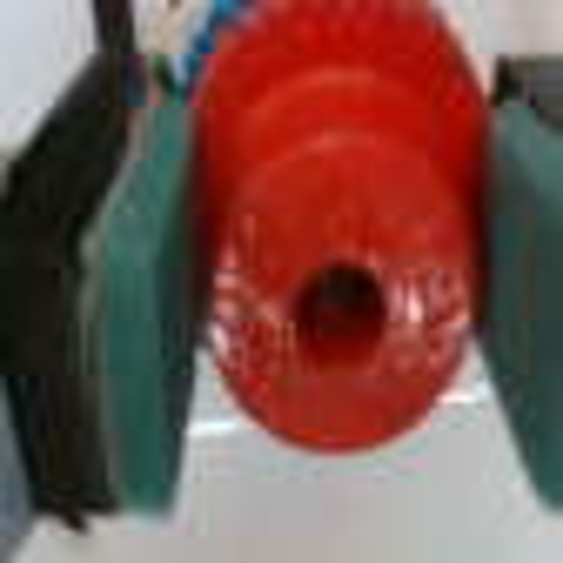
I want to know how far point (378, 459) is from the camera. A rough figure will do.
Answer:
32cm
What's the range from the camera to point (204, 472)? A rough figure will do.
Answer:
33cm
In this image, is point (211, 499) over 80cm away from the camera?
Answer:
no
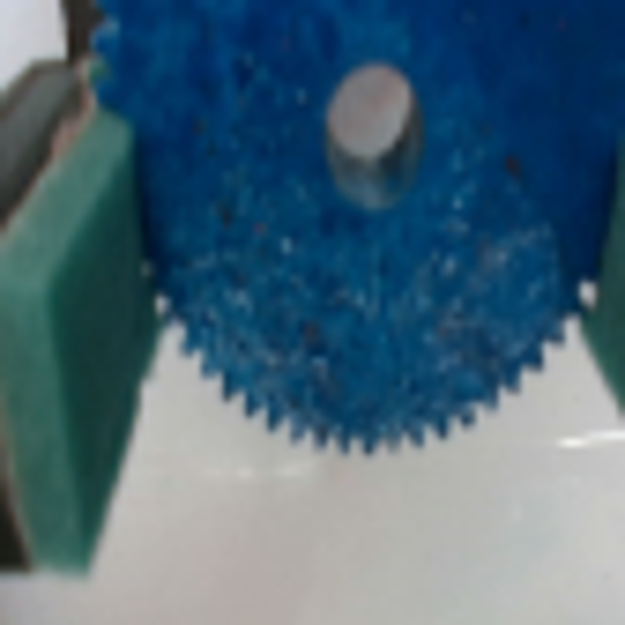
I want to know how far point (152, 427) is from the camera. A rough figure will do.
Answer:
32cm
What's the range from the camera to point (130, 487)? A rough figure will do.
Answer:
34cm
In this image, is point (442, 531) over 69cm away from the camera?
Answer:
no
